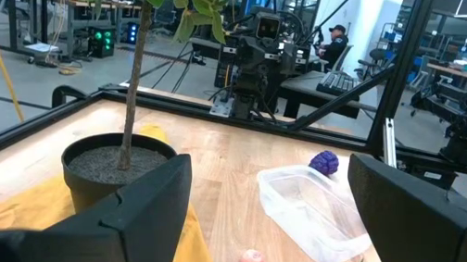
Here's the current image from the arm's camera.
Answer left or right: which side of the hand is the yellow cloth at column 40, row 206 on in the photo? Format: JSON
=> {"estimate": "left"}
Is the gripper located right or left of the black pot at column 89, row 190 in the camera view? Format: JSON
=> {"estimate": "right"}
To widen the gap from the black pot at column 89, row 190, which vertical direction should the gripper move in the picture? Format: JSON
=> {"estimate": "up"}
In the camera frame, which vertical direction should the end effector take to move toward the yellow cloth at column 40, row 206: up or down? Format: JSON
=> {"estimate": "down"}
